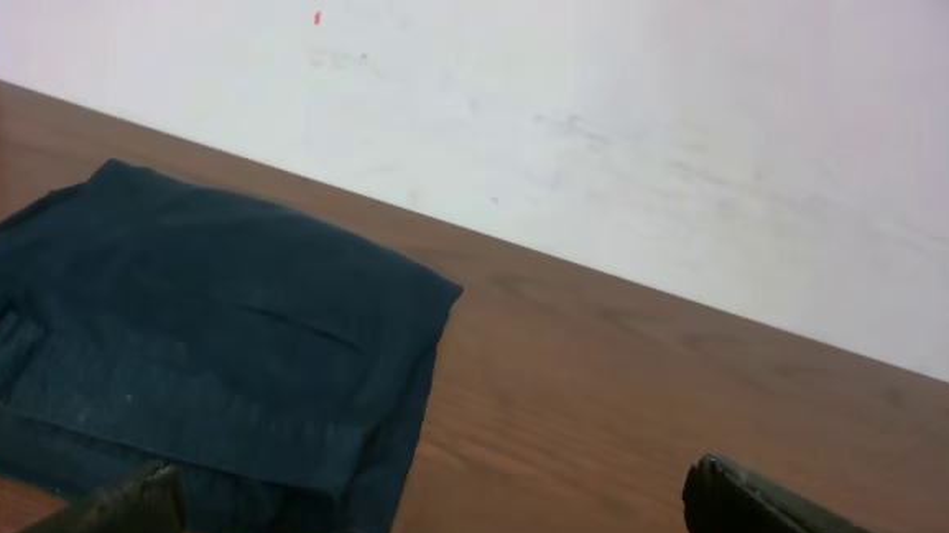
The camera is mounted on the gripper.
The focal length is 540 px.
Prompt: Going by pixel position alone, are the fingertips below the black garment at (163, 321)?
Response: yes

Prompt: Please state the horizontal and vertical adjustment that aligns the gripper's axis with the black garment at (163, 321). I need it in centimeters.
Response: left 14.3 cm; down 6.3 cm

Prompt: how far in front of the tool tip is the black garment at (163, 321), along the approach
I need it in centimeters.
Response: 17.6 cm

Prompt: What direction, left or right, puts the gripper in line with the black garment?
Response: left

